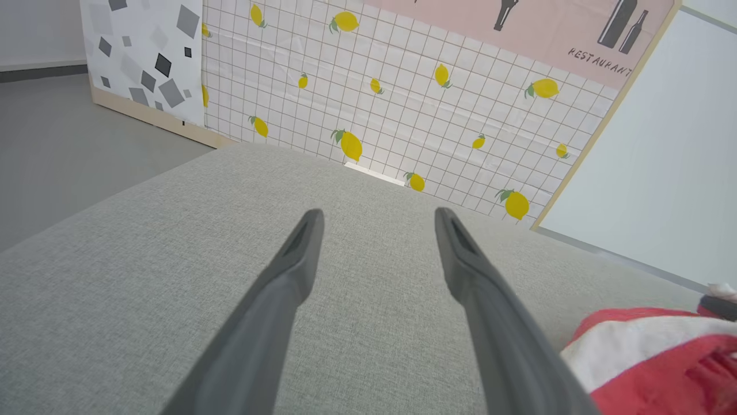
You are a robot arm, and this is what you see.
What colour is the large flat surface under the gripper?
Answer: Grey
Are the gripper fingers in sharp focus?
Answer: No, they're blurry
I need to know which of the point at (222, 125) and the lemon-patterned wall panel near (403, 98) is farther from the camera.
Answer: The point at (222, 125)
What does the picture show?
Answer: Two gripper fingers reach over a grey surface, with crumpled red and white fabric at the right and a lemon-patterned panel behind.
